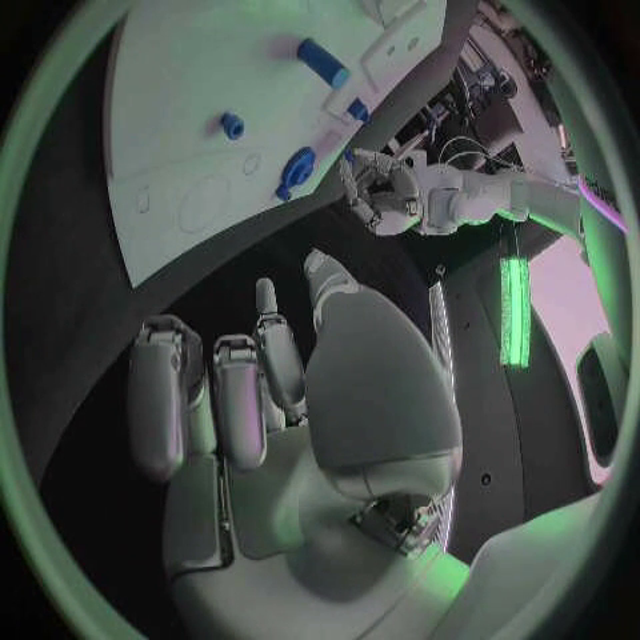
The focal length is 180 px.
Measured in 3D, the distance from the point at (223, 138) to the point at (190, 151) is 3 centimeters.
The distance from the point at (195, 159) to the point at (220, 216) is 9 centimeters.
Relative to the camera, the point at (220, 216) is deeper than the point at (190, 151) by 10 centimeters.
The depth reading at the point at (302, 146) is 20 centimeters.
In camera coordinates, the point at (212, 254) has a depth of 26 centimeters.
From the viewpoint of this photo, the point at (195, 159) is 10 centimeters away.
